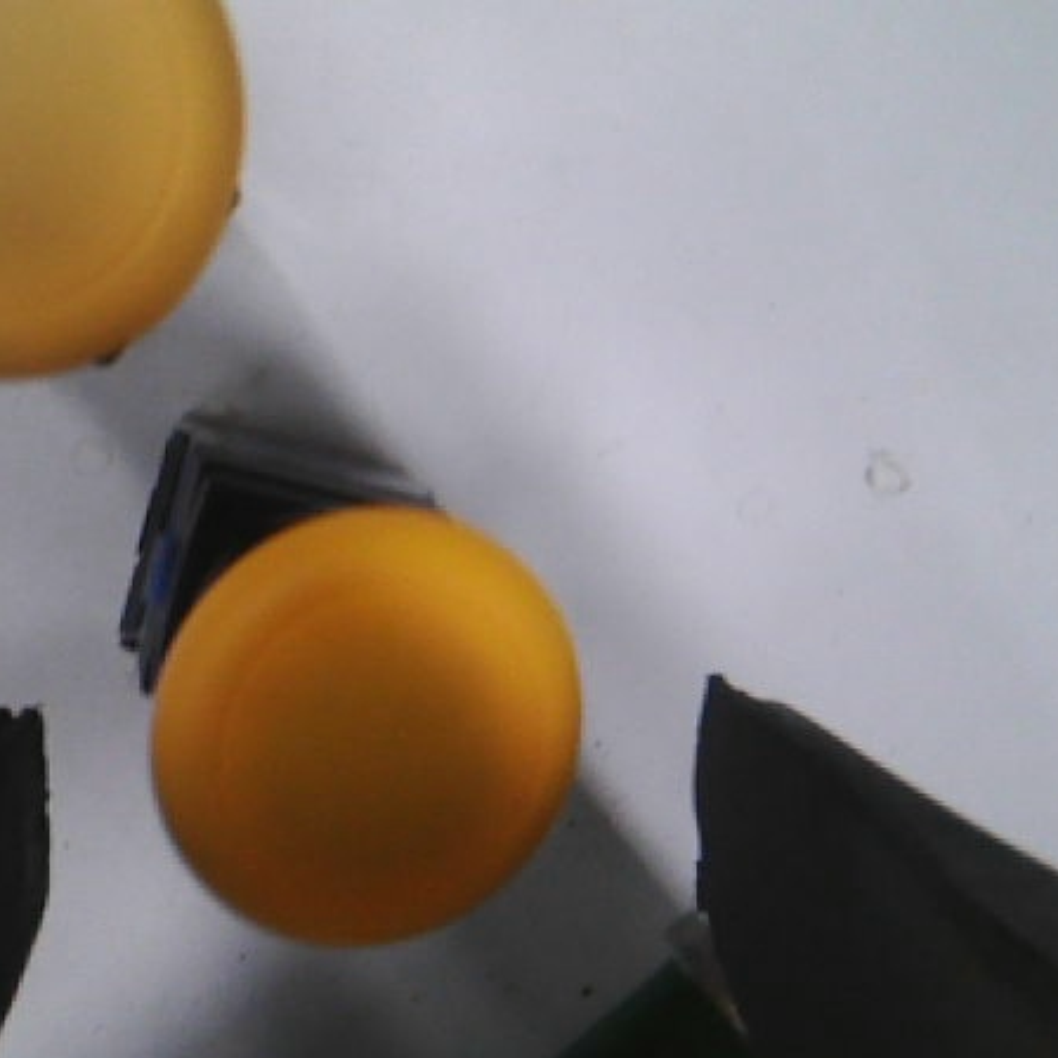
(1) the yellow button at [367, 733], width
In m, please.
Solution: ~0.038 metres
